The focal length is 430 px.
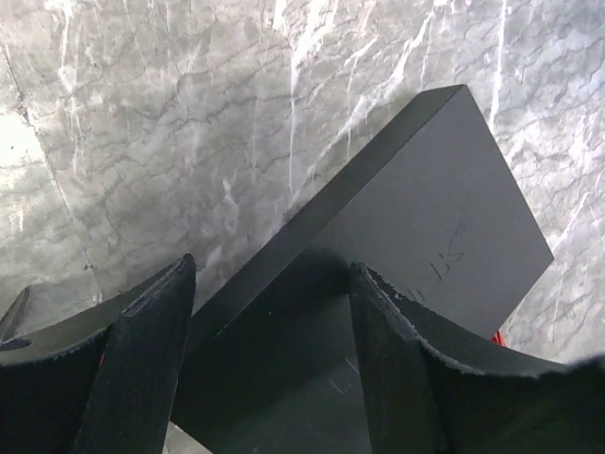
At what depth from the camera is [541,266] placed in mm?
200

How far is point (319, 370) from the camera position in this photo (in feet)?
0.505

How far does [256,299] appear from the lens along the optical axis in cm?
14.0

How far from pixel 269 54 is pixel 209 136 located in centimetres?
3.8

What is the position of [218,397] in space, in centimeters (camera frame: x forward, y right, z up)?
(13.9, -2.7, -5.6)

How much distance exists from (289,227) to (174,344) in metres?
0.061

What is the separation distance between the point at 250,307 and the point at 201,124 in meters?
0.065

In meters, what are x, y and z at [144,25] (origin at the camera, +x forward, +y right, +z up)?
(0.134, -0.051, 0.065)

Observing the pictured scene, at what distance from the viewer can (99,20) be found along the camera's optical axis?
12.8 centimetres

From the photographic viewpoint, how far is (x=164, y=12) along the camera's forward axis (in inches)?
5.34

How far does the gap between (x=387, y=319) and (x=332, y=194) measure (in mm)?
73

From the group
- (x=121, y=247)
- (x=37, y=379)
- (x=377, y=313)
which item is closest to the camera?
(x=37, y=379)

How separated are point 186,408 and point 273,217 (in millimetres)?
73

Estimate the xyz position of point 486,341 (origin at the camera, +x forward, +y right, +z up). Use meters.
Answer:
(0.084, 0.036, -0.022)

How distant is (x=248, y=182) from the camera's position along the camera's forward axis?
157mm

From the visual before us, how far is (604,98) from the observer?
24.3 centimetres

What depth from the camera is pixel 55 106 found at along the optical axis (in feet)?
0.414

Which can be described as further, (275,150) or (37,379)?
(275,150)

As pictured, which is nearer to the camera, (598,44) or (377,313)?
(377,313)

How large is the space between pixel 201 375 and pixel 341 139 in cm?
10.2

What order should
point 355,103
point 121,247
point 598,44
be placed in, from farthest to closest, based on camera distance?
point 598,44 → point 355,103 → point 121,247

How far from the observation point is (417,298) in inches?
6.67

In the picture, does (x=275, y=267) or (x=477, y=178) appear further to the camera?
(x=477, y=178)
